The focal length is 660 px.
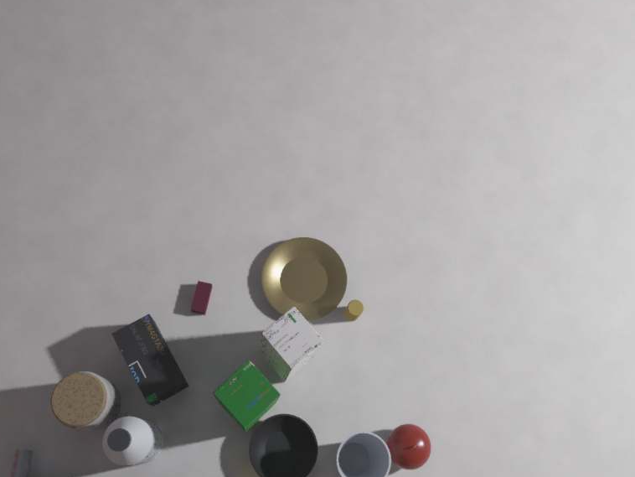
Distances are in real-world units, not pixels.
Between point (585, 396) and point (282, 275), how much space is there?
593mm

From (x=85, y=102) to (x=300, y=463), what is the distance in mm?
782

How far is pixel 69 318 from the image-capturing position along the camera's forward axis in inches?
45.09

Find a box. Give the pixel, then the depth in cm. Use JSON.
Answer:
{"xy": [150, 360], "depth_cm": 106.4}

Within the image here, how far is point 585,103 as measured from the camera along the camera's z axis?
4.556ft

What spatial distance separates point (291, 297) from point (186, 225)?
0.235m

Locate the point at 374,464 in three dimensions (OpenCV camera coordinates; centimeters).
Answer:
(9.4, 37.5, 109.1)

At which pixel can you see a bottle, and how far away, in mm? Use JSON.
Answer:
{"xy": [132, 441], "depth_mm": 921}

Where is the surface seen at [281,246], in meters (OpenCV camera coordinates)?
(-0.067, 0.014, 1.207)

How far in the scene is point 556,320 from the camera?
123.3cm

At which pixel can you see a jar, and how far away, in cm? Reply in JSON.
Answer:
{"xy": [85, 401], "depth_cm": 99.2}

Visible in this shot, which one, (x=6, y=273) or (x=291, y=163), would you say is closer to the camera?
(x=6, y=273)

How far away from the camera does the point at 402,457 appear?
42.14 inches

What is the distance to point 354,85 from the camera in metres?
1.346

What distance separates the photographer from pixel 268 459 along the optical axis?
1.103m

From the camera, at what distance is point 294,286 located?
1199 millimetres

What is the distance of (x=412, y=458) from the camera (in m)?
1.068

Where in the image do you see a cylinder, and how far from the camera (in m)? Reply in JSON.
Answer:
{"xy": [353, 310], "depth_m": 1.146}

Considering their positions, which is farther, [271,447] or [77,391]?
[271,447]

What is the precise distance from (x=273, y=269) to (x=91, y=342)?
338mm

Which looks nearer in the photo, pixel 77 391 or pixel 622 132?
pixel 77 391
